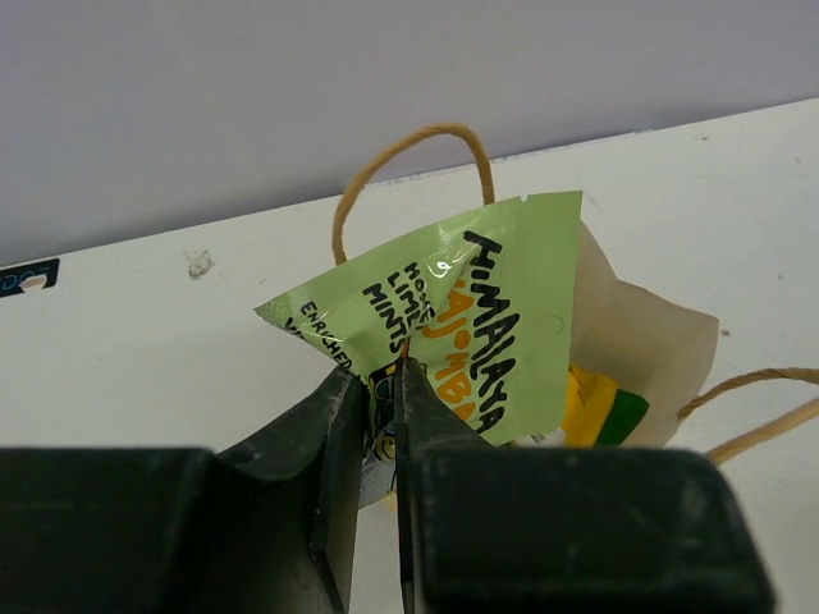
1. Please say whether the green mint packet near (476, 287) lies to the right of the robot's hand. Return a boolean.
True
